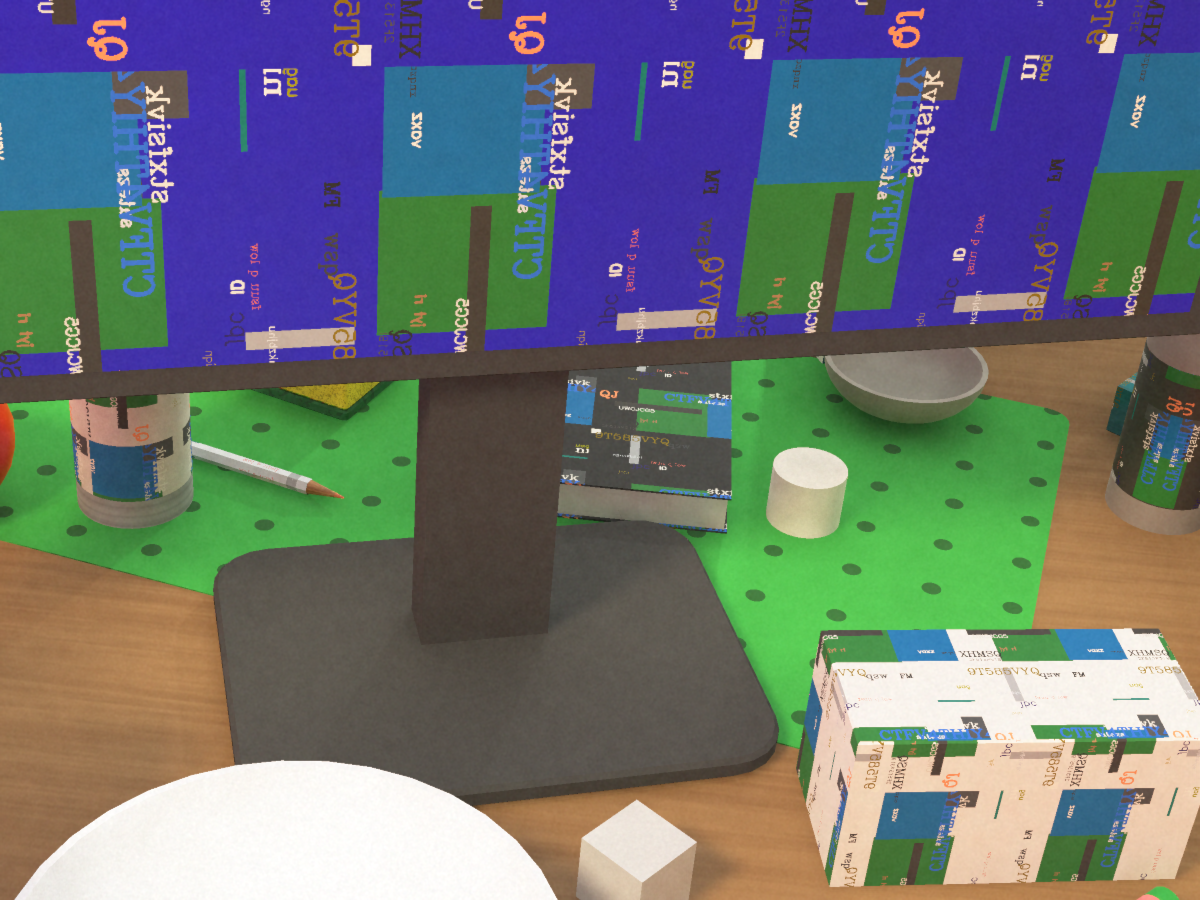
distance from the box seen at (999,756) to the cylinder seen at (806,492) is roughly 23.1 cm
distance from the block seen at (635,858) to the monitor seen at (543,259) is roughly 22.1 cm
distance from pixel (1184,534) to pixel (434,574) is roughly 39.0 cm
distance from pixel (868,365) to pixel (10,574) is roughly 46.6 cm
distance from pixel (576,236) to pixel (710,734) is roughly 21.3 cm
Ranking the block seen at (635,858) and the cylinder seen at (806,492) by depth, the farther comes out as the cylinder.
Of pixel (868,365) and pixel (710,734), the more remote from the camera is pixel (868,365).
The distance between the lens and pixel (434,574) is 78.5 cm.
